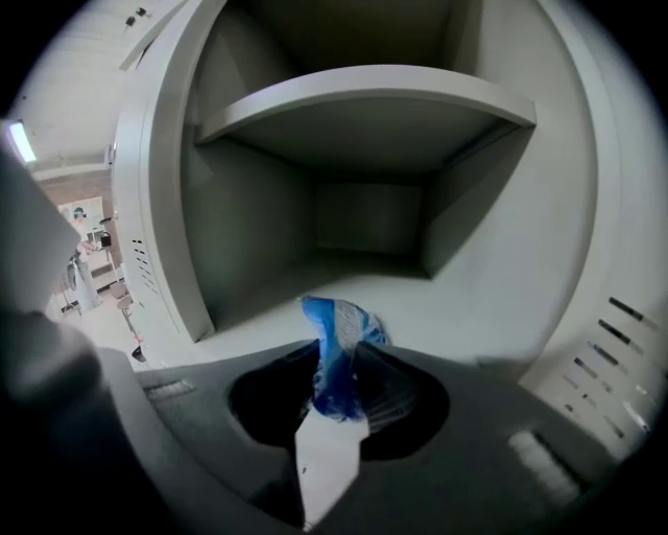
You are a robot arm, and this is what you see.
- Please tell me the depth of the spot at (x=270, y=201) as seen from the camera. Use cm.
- ~26 cm
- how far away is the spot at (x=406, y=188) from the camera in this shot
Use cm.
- ~39 cm
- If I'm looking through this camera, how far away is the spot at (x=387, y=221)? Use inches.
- ~17 in
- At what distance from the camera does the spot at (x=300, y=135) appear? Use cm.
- ~17 cm
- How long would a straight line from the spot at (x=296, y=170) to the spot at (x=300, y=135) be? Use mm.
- ~177 mm
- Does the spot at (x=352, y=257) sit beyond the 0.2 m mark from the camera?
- yes
